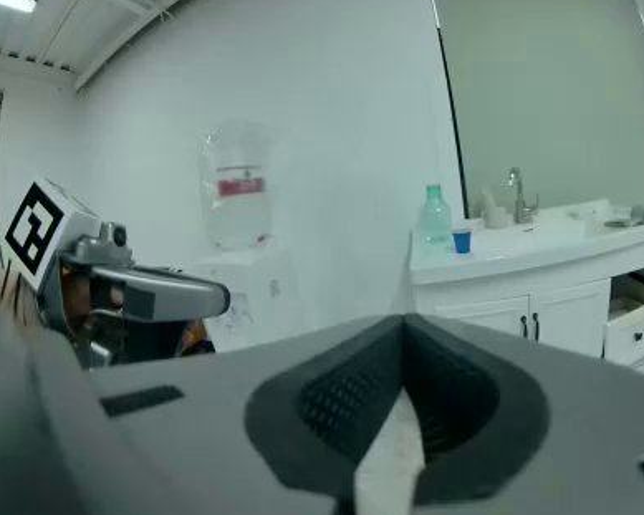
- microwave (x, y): not in the image
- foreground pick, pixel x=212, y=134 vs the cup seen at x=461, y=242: the cup seen at x=461, y=242
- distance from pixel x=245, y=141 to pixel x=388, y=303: 101 cm
